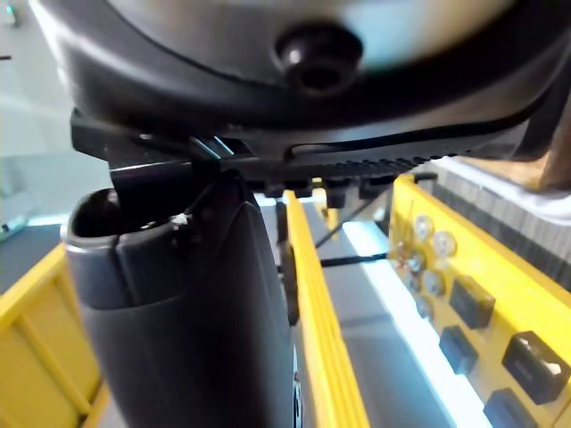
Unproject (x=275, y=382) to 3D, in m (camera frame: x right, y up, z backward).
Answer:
(-0.005, -0.047, -0.078)

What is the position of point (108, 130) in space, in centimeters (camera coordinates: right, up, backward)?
(-4.6, 2.2, -6.9)

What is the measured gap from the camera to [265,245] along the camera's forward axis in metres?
0.08

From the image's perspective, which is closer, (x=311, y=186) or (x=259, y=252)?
(x=259, y=252)

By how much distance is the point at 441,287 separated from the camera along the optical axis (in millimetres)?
882

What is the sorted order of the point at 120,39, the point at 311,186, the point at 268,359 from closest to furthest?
the point at 120,39
the point at 268,359
the point at 311,186

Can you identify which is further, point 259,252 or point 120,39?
point 259,252

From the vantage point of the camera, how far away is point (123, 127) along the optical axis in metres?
0.07

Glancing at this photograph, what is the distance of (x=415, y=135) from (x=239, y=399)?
78 mm

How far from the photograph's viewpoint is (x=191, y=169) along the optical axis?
0.07 metres

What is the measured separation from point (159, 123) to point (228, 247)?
3.4 cm

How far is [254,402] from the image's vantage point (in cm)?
6.9

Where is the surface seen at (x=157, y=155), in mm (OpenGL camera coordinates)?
(-35, 16, -70)

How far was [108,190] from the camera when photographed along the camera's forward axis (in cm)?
7.4

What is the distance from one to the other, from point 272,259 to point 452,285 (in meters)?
0.92

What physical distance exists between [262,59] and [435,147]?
0.05m

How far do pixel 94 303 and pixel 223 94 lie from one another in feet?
0.16

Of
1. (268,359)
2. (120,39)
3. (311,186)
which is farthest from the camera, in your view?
(311,186)

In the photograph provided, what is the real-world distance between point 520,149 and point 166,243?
11.9cm

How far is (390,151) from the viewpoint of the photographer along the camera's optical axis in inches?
3.01

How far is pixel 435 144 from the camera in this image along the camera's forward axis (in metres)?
0.07

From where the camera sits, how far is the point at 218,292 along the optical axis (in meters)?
0.06

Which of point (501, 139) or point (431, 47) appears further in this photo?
point (501, 139)
